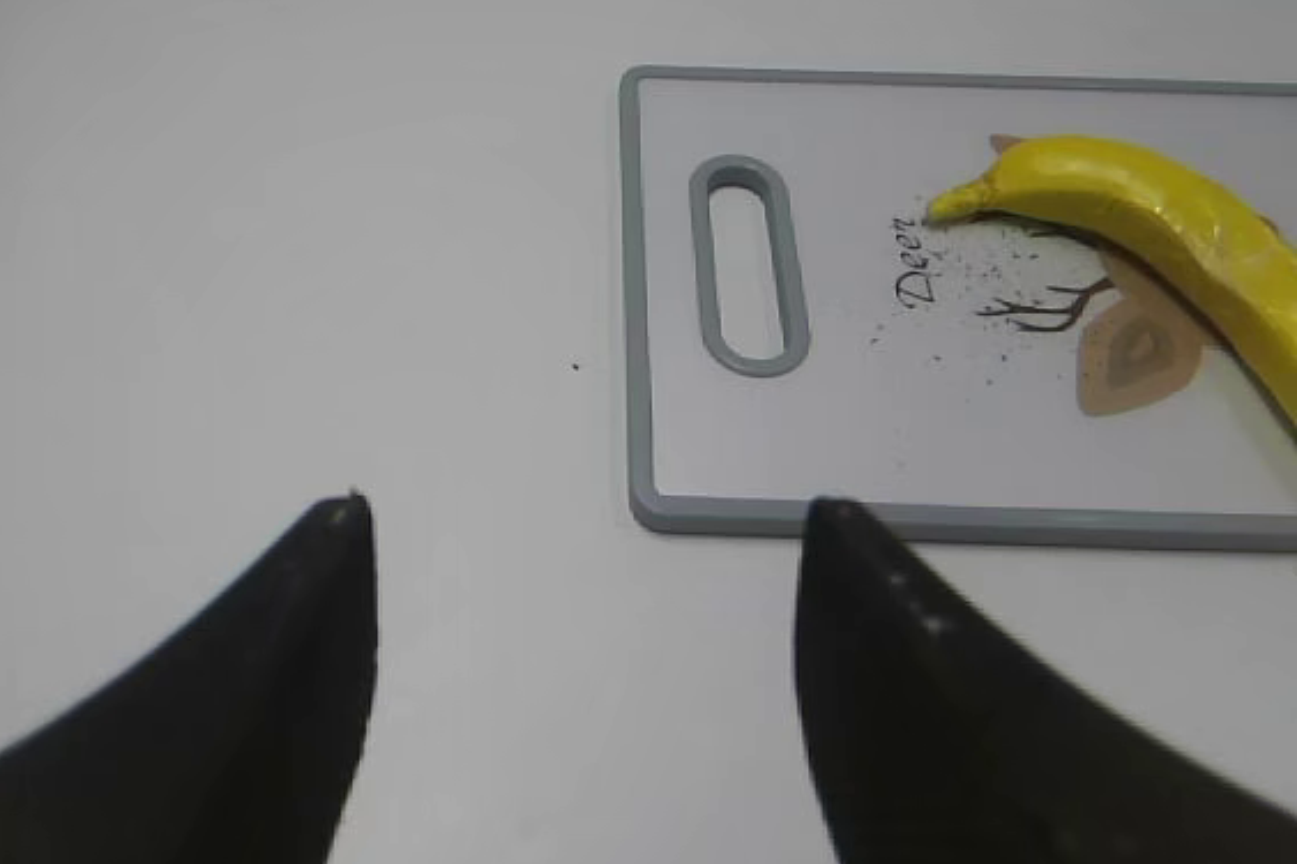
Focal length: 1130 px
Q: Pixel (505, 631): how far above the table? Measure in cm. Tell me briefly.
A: Pixel (505, 631) is 0.0 centimetres above the table.
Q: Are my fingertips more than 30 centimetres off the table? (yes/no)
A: no
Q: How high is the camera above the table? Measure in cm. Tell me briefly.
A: The camera is 33.8 centimetres above the table.
